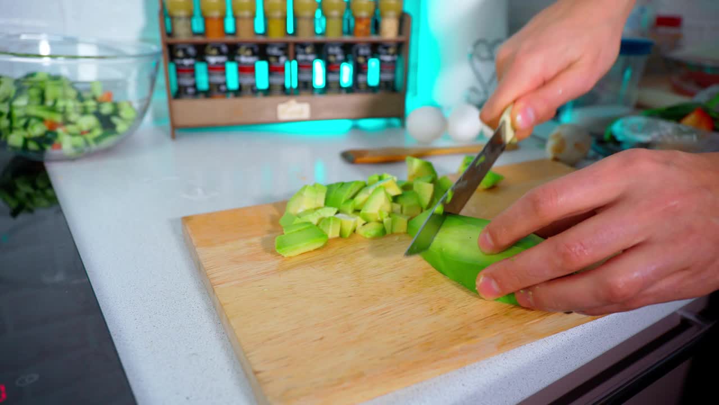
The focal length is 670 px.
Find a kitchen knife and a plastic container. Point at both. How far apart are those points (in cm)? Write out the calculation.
Kitchen knife: pixel (464, 184), depth ≈ 60.6 cm
Plastic container: pixel (611, 89), depth ≈ 93.6 cm
Offset across the image ≈ 29.5 cm
Depth offset = 93.6 − 60.6 = 33.0 cm
Distance = √(offset across the image² + depth offset²) = √(29.5² + 33.0²) = 44.3 cm
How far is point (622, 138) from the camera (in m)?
0.856
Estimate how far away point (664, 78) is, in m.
0.940
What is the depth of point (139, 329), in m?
0.524
